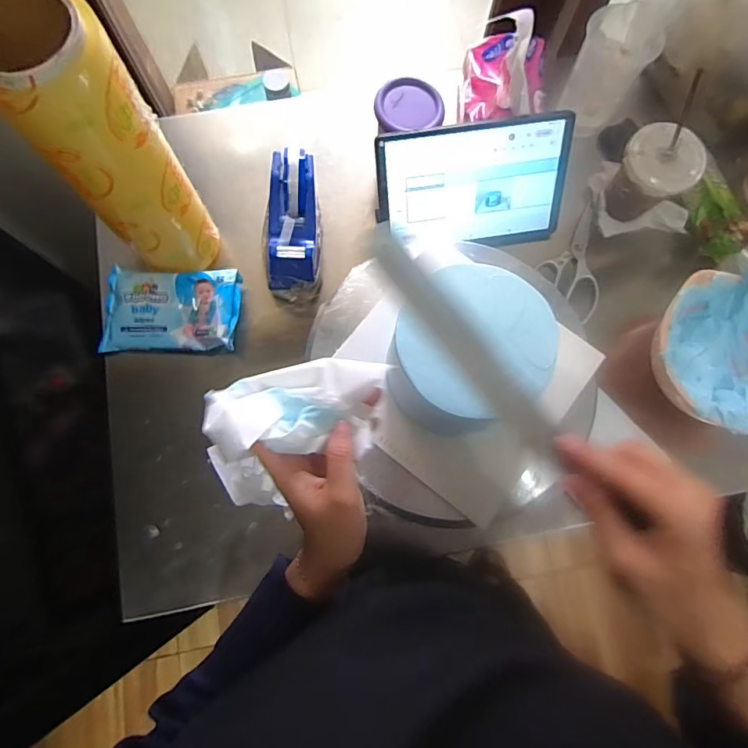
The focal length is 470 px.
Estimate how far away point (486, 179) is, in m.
0.599
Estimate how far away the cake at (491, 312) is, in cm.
42.5
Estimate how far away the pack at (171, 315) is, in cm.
60.9
